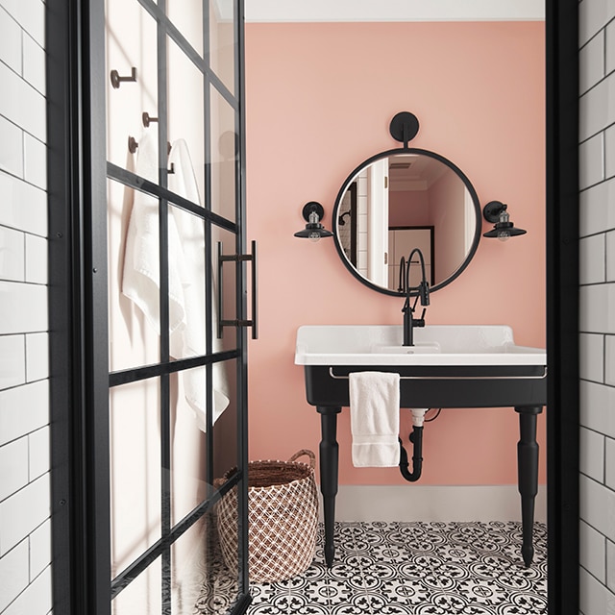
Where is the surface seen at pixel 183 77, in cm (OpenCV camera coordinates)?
(-34, -62, 163)

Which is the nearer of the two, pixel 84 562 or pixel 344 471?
pixel 84 562

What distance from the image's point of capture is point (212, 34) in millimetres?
1852

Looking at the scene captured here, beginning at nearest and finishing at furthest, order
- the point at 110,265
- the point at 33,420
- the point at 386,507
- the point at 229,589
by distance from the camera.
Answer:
the point at 33,420 < the point at 110,265 < the point at 229,589 < the point at 386,507

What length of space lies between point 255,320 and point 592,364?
1.11 meters

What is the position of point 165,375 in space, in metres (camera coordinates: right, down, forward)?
(-0.35, 0.17, 1.48)

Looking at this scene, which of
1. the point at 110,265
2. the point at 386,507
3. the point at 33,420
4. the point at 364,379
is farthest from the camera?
the point at 386,507

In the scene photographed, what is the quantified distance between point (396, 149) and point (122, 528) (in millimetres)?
2285

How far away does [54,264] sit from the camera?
3.48 ft

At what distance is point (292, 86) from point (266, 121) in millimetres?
217

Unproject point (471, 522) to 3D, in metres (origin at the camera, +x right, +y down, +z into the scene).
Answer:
(0.82, 1.07, 2.99)

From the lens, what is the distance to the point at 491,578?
2.35 m

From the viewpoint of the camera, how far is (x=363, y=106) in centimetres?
303

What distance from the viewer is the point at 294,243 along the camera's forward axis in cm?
303

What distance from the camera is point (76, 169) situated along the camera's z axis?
1.08 m

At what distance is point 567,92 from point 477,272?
76.5 inches

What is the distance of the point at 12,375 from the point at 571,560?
41.2 inches

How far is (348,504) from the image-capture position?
3029 mm

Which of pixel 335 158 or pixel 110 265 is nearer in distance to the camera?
pixel 110 265

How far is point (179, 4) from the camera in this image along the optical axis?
5.29 feet

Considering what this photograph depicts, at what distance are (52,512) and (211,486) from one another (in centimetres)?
76

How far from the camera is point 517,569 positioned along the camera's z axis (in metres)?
2.43

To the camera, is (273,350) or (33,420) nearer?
(33,420)
